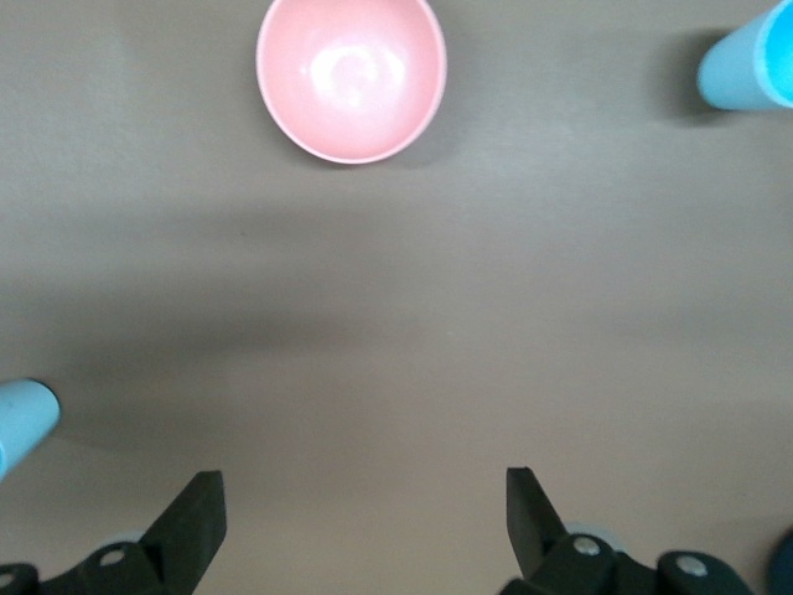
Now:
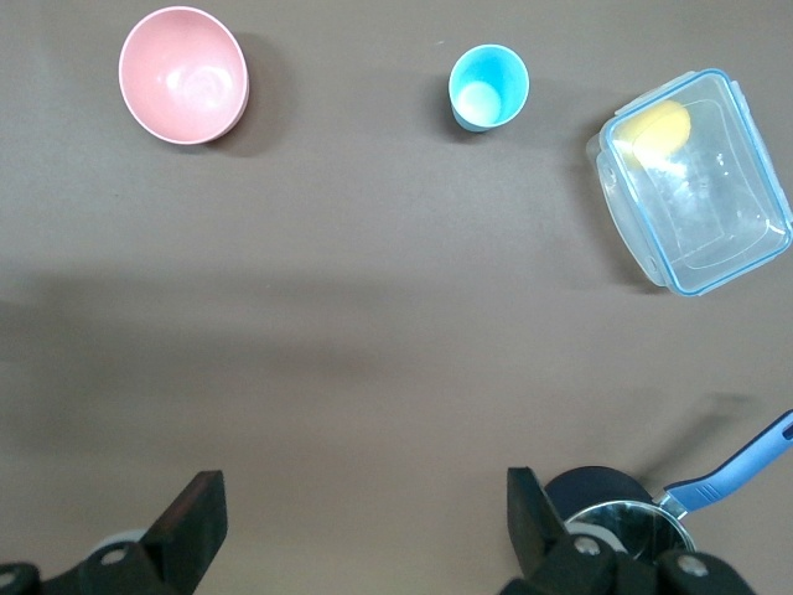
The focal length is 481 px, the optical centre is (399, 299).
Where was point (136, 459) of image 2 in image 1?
[291, 550]
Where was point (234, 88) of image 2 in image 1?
[411, 73]
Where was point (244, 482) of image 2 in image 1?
[425, 564]
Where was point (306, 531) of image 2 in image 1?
out of view
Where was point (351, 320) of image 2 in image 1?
[558, 366]
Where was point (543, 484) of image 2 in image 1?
[787, 533]
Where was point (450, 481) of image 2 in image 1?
[673, 539]
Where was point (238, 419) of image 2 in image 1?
[416, 495]
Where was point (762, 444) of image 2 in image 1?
out of view
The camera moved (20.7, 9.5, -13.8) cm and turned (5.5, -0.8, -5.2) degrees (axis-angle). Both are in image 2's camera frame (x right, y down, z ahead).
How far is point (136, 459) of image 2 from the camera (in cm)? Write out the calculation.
Same point in image 1: (291, 550)
Lens distortion: small
Corrected for the turn = (291, 550) rotated by (-5.5, 0.8, 5.2) degrees = (267, 600)
Shift in y = 600 - 459 = 141 px
Pixels from centre = 600 - 299 = 301 px
Depth = (focal length * move down - pixels from centre * move ahead) / shift = (481 * 9.5 - 301 * (-13.8)) / 141 = (4569.5 - (-4153.8)) / 141 = 8723.3 / 141 = 61.9 cm
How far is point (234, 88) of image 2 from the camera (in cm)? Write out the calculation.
Same point in image 1: (411, 73)
Lens distortion: small
Corrected for the turn = (411, 73) rotated by (-5.5, 0.8, 5.2) degrees = (435, 129)
Shift in x = 435 - 234 = 201 px
Pixels from centre = 435 - 399 = 36 px
Depth = (focal length * move right - pixels from centre * move ahead) / shift = (481 * 20.7 - 36 * (-13.8)) / 201 = (9956.7 - (-496.8)) / 201 = 10453.5 / 201 = 52.0 cm
